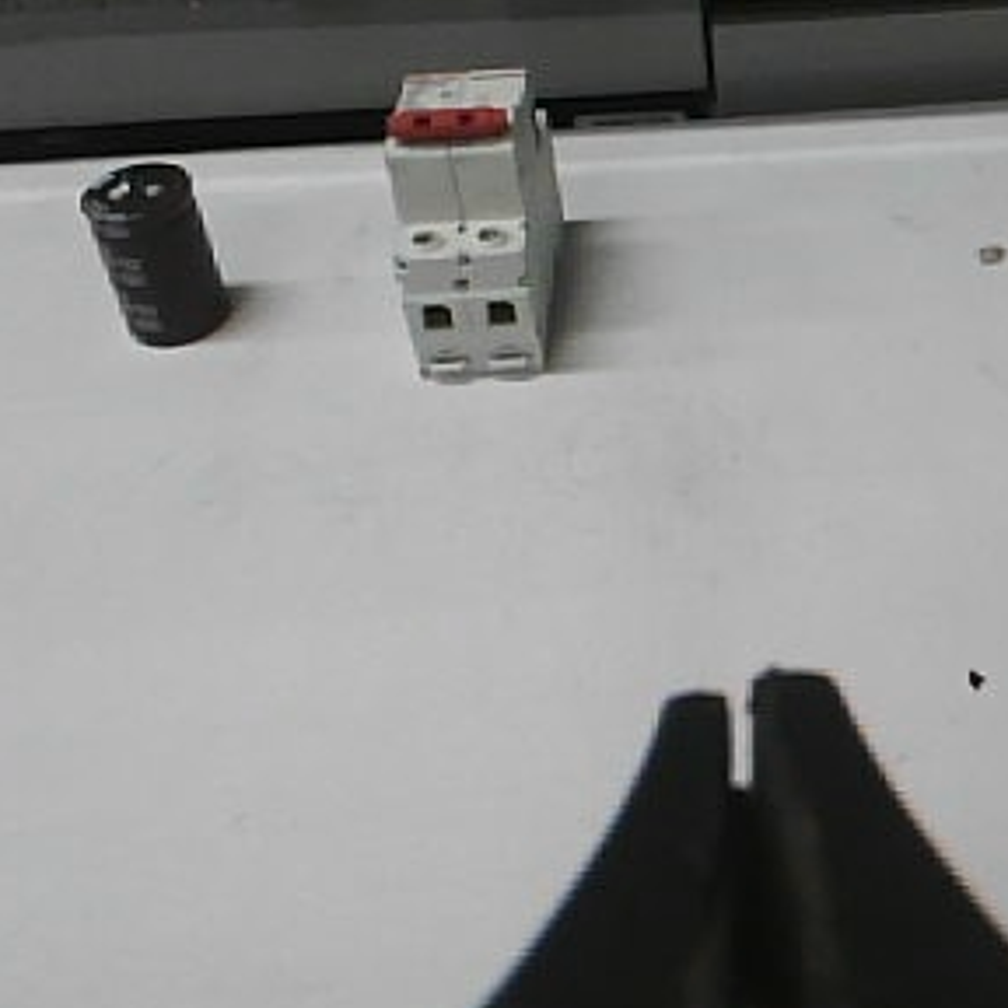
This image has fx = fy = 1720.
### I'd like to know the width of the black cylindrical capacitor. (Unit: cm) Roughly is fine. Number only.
3

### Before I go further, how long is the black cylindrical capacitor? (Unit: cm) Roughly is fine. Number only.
5

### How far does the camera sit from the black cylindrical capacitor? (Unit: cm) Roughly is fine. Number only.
48

